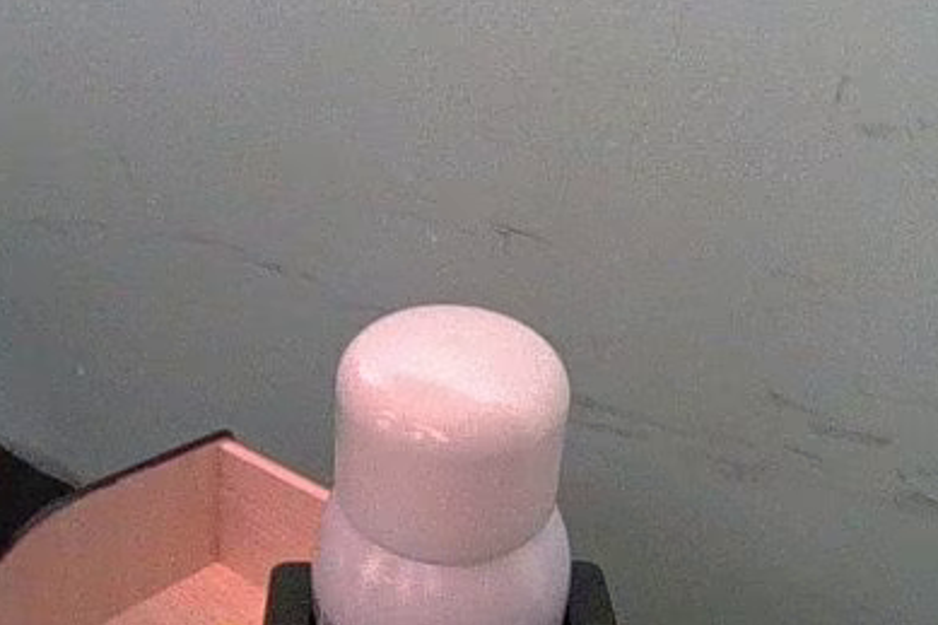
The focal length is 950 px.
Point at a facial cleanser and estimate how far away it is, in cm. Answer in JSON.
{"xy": [442, 536], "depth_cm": 12.8}
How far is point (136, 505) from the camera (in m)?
0.34
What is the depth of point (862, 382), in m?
0.30
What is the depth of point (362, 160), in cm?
39.7
